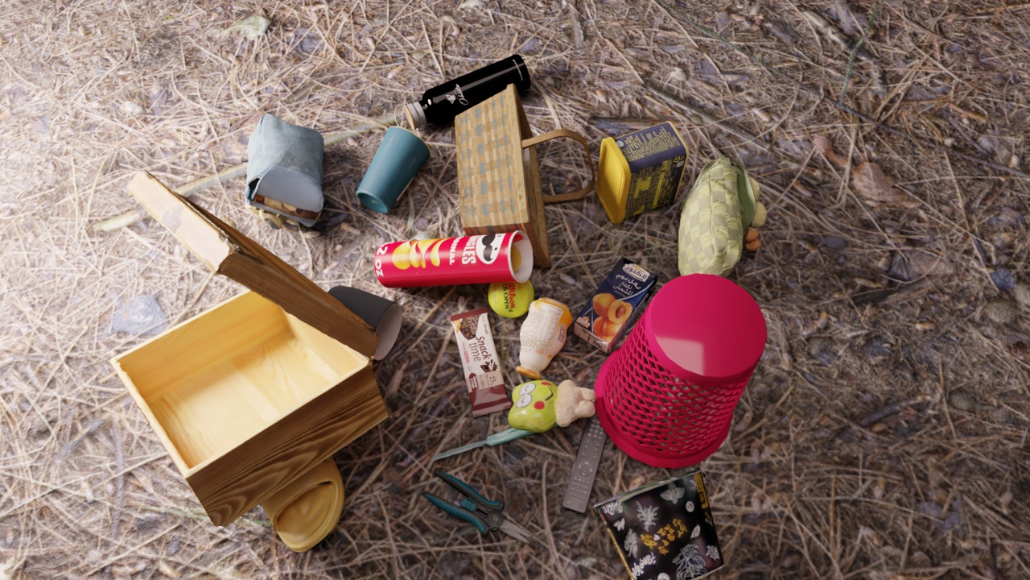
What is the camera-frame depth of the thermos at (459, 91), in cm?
122.6
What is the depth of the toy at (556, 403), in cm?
96.2
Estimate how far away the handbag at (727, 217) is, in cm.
105.8
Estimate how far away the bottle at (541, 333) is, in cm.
101.2
